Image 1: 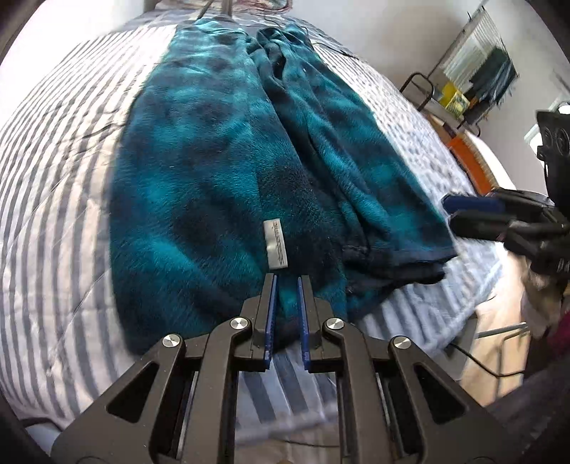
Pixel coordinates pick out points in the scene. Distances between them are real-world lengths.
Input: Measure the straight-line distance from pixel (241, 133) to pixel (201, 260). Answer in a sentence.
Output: A straight line from pixel (241, 133) to pixel (201, 260) would be 10.4 centimetres long.
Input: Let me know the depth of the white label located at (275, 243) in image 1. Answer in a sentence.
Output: The camera's distance to the white label located at (275, 243) in image 1 comes out to 13.9 centimetres.
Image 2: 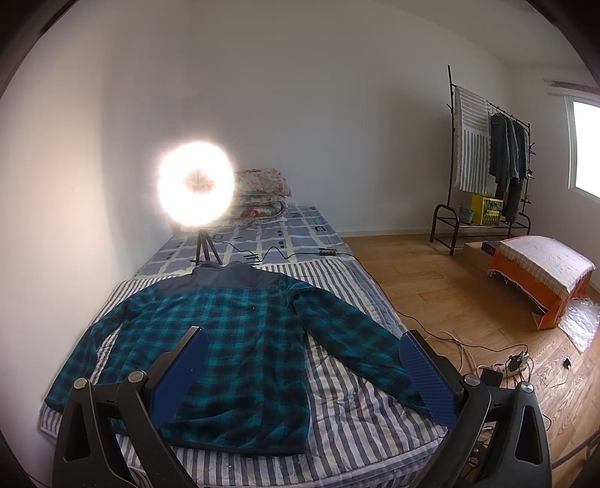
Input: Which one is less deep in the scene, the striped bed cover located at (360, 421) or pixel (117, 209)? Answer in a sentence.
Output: Of the striped bed cover located at (360, 421) and pixel (117, 209), nearest the camera position is the striped bed cover located at (360, 421).
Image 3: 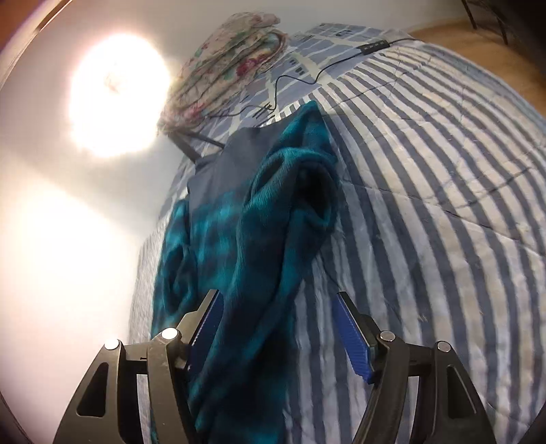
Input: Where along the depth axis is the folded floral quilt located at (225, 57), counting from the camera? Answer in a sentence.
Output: The estimated depth of the folded floral quilt located at (225, 57) from the camera is 65.3 centimetres.
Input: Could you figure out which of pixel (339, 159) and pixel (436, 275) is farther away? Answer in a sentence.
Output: Between pixel (339, 159) and pixel (436, 275), the object deeper in the scene is pixel (339, 159).
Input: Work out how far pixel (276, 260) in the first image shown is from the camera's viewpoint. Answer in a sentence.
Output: Measured from the camera, pixel (276, 260) in the first image shown is 13.6 centimetres away.
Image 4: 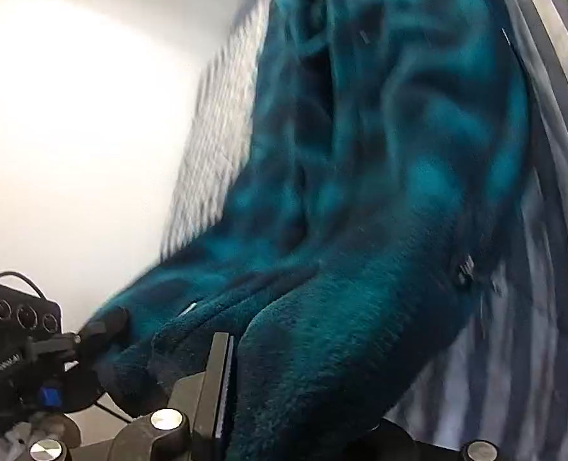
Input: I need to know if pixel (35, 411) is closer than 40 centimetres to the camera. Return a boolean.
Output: True
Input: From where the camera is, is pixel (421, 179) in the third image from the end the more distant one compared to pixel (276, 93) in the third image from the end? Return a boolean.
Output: True
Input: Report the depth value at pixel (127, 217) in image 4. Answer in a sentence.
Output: From where the picture was taken, pixel (127, 217) in image 4 is about 69.4 centimetres away.
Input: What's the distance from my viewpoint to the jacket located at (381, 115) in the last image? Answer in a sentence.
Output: The camera's distance to the jacket located at (381, 115) in the last image comes out to 21.9 centimetres.
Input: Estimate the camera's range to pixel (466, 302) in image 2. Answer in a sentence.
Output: In camera coordinates, pixel (466, 302) in image 2 has a depth of 103.3 centimetres.
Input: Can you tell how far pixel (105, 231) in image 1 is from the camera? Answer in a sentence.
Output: The estimated depth of pixel (105, 231) in image 1 from the camera is 12.1 centimetres.
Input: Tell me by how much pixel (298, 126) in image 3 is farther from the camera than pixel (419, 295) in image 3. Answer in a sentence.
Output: Depth-wise, pixel (298, 126) in image 3 exceeds pixel (419, 295) in image 3 by 12.4 centimetres.
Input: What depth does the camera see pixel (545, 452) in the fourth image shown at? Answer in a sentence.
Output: From where the picture was taken, pixel (545, 452) in the fourth image shown is about 11.4 centimetres away.
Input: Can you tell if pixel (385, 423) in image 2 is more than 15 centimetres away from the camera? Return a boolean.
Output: True
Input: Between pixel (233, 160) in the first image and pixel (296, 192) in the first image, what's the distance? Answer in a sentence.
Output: Pixel (233, 160) in the first image and pixel (296, 192) in the first image are 5.2 centimetres apart.
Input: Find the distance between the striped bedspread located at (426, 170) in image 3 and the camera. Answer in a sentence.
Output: Looking through the camera, the striped bedspread located at (426, 170) in image 3 is about 14.6 centimetres away.
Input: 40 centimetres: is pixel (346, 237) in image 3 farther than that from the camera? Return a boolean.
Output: False
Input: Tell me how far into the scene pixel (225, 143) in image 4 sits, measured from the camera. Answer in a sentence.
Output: The camera's distance to pixel (225, 143) in image 4 comes out to 50.8 centimetres.
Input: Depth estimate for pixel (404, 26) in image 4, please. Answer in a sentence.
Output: Relative to the camera, pixel (404, 26) in image 4 sits at a depth of 21.5 centimetres.
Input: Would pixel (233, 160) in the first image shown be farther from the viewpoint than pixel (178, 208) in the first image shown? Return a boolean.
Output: True
